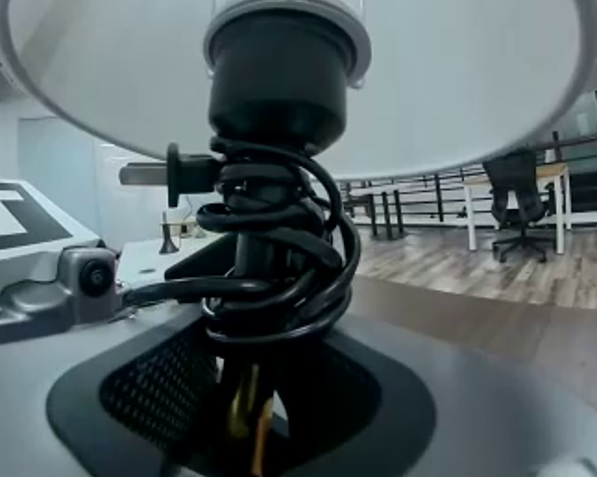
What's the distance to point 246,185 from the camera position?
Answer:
88 millimetres.
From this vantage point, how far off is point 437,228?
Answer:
3770 millimetres.
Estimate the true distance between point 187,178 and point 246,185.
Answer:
24 millimetres.
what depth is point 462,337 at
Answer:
373 millimetres.
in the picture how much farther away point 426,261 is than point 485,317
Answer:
2253 millimetres.
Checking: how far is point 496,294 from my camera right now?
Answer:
1742 millimetres.
